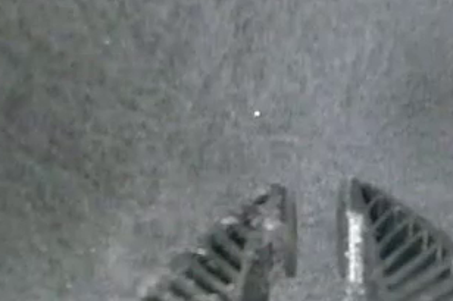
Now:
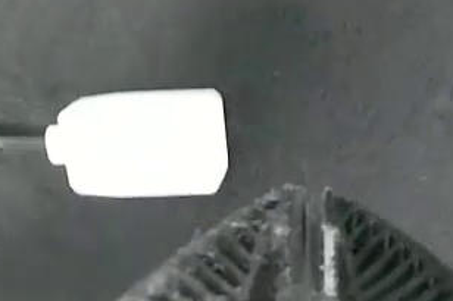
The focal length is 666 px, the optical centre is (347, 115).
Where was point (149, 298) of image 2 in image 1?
on the gripper
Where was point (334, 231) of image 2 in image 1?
moved
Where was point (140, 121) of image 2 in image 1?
out of view
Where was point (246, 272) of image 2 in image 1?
on the gripper
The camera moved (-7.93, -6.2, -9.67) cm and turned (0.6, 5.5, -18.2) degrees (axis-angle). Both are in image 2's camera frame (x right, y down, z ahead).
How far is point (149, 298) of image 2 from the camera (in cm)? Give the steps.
Match in image 1: it moves with the camera, so can't triangulate
Depth ≈ 9.9 cm
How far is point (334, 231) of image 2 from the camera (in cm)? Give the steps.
Match in image 1: it moved, so can't triangulate
Depth ≈ 12.3 cm
